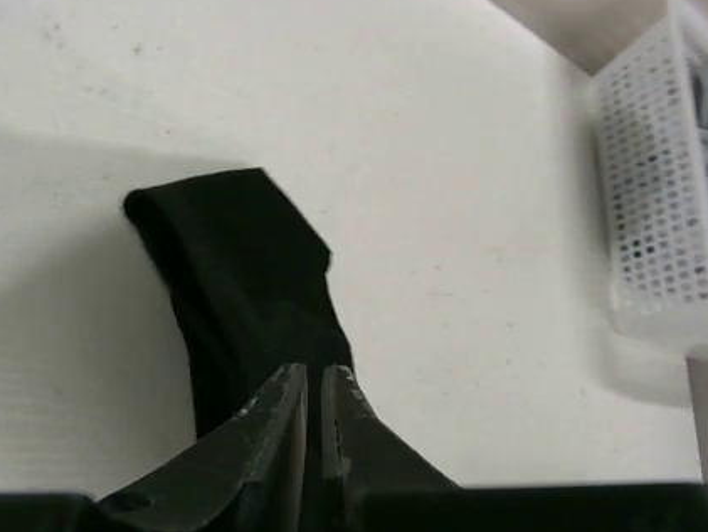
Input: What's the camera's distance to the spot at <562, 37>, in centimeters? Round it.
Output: 67 cm
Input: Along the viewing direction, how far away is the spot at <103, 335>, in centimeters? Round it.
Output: 28 cm
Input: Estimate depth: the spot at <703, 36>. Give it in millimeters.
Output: 674 mm
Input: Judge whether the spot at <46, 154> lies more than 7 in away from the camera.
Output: Yes
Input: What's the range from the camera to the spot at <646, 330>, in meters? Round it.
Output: 0.59 m
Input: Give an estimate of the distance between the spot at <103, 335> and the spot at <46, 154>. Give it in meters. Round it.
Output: 0.08 m
